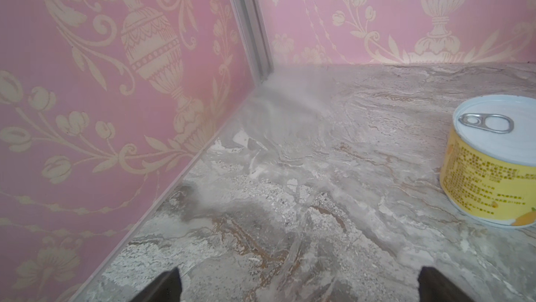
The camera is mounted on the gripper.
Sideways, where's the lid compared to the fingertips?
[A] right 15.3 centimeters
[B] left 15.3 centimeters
[A]
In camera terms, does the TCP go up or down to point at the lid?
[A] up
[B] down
[A]
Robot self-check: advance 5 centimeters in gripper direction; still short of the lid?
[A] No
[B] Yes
[B]
